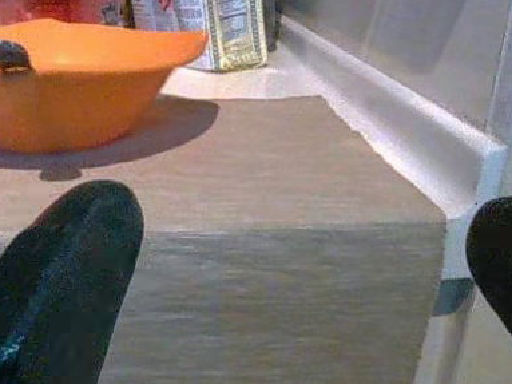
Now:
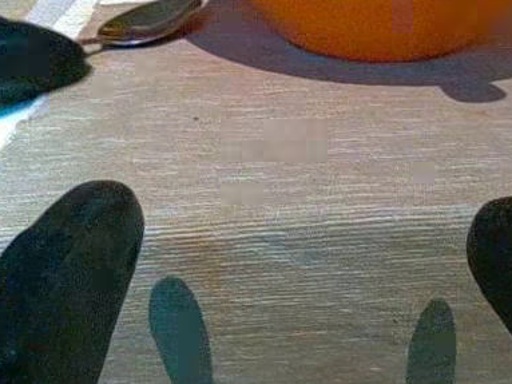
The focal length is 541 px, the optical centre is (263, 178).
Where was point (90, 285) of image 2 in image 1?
on the gripper
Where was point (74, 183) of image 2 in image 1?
out of view
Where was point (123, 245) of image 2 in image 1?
on the gripper
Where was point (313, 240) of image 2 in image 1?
out of view
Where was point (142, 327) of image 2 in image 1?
out of view
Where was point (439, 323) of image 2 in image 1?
hidden
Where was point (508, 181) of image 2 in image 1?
hidden
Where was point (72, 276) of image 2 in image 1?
on the gripper
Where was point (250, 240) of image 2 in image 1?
out of view
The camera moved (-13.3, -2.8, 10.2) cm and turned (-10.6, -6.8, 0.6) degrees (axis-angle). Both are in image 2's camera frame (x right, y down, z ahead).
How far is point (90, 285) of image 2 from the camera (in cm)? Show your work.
Same point in image 1: it moves with the camera, so can't triangulate
Depth by eye ≈ 7.9 cm
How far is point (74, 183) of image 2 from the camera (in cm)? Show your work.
Same point in image 1: out of view, so can't triangulate
Depth by eye ≈ 16.4 cm
